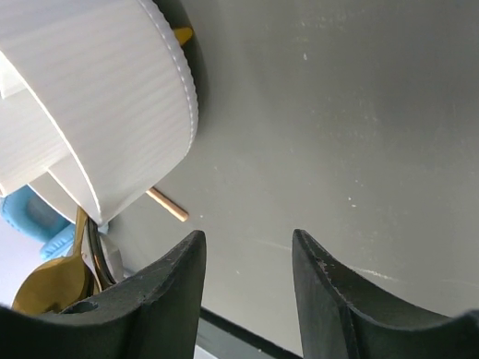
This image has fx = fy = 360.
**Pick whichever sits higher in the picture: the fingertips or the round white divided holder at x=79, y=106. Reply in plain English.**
In the picture, the round white divided holder at x=79, y=106 appears higher than the fingertips.

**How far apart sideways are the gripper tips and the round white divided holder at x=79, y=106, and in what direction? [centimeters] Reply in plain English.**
Roughly 7.2 centimetres to the left for the round white divided holder.

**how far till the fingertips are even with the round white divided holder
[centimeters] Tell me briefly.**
The round white divided holder: 4.5 centimetres.

